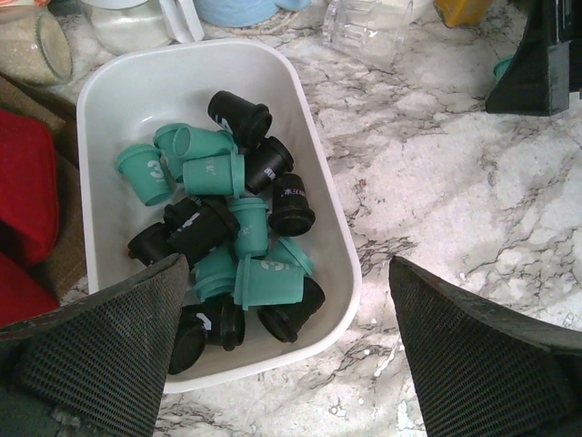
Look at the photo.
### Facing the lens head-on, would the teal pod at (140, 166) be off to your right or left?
right

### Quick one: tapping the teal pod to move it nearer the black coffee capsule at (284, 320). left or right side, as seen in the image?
left

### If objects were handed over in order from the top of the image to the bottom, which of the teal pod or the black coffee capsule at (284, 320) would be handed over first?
the teal pod

